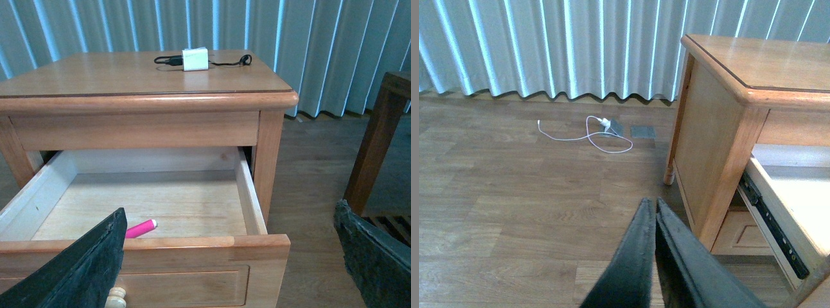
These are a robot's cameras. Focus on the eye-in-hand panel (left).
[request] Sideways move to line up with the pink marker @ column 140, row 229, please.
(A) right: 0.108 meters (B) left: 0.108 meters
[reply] (B) left: 0.108 meters
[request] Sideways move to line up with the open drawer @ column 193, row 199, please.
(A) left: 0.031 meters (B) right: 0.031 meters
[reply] (A) left: 0.031 meters
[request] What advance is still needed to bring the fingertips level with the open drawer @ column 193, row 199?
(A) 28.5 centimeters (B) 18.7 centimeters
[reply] (A) 28.5 centimeters
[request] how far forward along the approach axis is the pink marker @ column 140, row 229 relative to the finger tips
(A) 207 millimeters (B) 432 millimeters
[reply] (A) 207 millimeters
